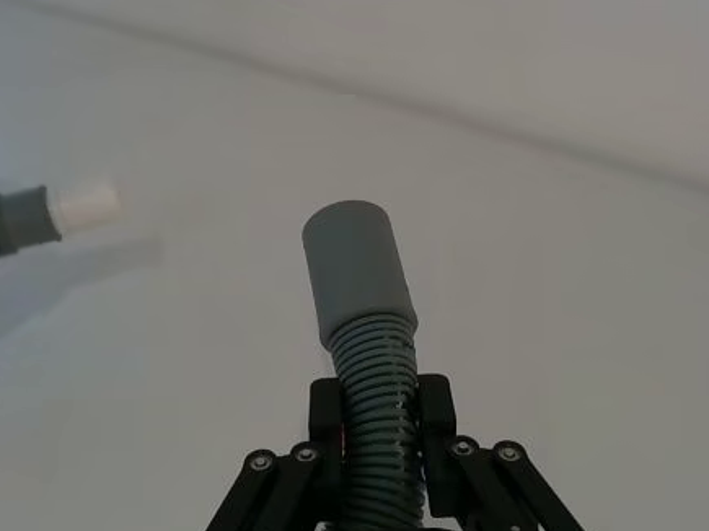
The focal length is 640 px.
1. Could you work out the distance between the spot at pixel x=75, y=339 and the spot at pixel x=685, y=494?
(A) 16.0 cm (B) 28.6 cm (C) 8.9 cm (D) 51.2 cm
(B)
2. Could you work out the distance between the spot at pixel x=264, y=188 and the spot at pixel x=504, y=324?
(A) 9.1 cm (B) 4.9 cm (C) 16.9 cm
(C)
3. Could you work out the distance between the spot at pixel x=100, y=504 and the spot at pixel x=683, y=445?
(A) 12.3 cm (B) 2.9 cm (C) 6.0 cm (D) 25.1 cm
(D)
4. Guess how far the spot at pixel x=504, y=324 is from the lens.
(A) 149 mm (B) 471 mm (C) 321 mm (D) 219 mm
(C)
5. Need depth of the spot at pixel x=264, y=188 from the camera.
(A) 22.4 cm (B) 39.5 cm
(B)
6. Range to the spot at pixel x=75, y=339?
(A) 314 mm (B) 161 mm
(A)
